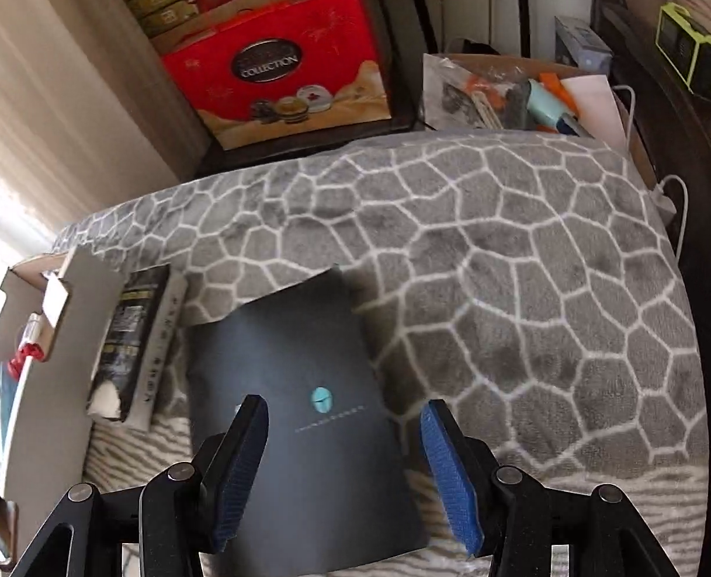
**Question:** is there a smaller dark packet here
**Answer:** Yes.

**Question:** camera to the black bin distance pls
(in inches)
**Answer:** Black bin not found.

**Question:** What's the camera's distance to the black booklet near x=303, y=425, in inches?
**Answer:** 5.8 inches.

